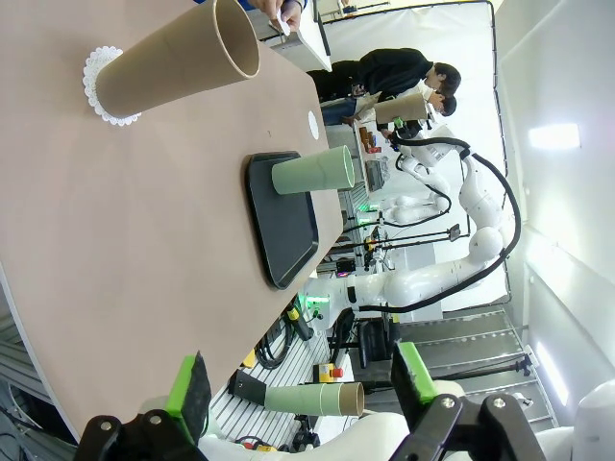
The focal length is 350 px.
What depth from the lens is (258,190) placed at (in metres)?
0.628

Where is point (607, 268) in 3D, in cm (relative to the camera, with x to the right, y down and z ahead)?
(256.8, 28.1, 216.4)

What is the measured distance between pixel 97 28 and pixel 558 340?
4351 millimetres

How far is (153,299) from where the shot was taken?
13.77 inches

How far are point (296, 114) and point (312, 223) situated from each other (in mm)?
309

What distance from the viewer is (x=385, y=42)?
2680 millimetres

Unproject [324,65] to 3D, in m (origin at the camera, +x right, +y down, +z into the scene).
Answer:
(0.083, -0.827, 1.558)

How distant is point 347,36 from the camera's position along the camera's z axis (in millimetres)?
2702

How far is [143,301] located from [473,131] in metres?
3.377

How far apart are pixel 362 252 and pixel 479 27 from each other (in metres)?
2.342

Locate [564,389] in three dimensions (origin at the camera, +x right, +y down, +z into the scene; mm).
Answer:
(2831, 1695, 2804)

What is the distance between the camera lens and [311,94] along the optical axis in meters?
1.138

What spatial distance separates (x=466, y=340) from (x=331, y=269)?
2642 mm

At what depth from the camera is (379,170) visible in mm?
2695

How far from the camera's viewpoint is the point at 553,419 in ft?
9.488

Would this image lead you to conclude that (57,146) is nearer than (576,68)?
Yes

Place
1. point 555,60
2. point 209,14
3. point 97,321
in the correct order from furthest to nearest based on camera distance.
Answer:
point 555,60 > point 97,321 > point 209,14

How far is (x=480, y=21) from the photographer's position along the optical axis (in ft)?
8.140

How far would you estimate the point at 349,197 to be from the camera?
2.770 metres

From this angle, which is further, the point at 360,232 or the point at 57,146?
the point at 360,232

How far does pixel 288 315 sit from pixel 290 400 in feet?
0.905

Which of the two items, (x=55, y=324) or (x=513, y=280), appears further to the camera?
(x=513, y=280)

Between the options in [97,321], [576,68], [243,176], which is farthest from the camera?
[576,68]
